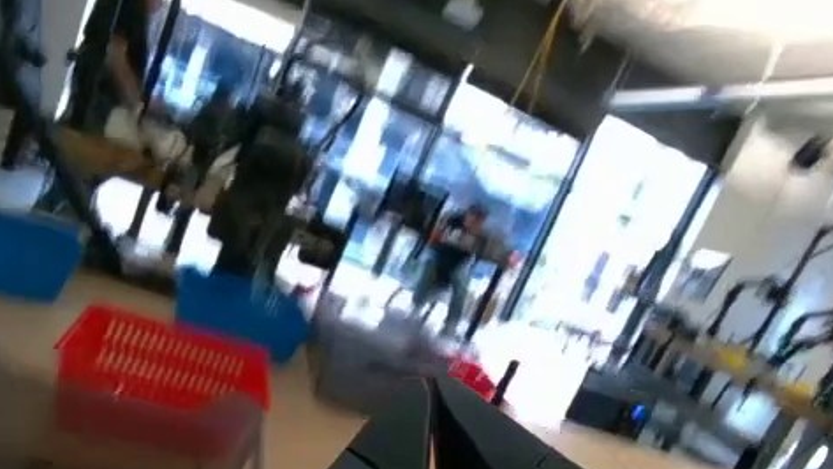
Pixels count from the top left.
Straight-line distance, gripper fingertips to the red basket near (134,360), in m? Digits only.
0.429
